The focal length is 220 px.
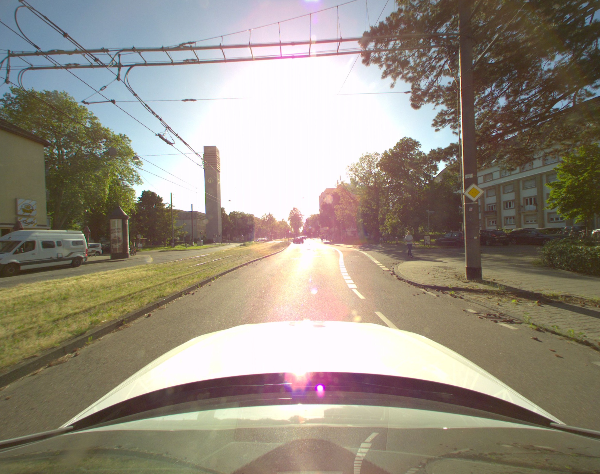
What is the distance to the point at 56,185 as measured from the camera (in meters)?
32.4

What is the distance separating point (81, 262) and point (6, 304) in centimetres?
1649

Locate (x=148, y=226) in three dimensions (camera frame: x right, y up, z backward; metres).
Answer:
(-42.96, 2.39, -61.79)

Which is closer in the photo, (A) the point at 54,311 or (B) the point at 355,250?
(A) the point at 54,311

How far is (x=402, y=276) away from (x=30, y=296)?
10984mm

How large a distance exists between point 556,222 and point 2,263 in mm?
62609

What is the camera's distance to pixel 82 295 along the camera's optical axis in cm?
579

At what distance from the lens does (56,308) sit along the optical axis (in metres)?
4.72

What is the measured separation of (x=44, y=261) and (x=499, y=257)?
28.0 meters

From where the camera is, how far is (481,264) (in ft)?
30.9

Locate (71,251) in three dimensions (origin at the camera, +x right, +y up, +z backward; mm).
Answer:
(-17618, -1197, -17023)

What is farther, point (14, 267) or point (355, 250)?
point (355, 250)

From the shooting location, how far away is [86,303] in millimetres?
4996

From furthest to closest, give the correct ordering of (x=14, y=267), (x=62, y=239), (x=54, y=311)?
(x=62, y=239) > (x=14, y=267) > (x=54, y=311)

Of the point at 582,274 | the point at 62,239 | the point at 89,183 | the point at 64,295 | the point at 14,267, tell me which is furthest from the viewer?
the point at 89,183

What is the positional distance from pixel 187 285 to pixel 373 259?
1055 cm

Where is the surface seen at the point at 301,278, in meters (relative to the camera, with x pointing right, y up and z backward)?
(-0.10, -1.57, -8.40)

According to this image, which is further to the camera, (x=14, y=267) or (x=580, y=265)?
(x=14, y=267)

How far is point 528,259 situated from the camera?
10584 millimetres

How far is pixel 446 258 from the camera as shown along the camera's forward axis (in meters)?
12.9

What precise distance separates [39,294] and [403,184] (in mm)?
35373

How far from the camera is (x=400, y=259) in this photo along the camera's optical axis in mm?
14100

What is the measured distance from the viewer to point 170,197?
161 feet
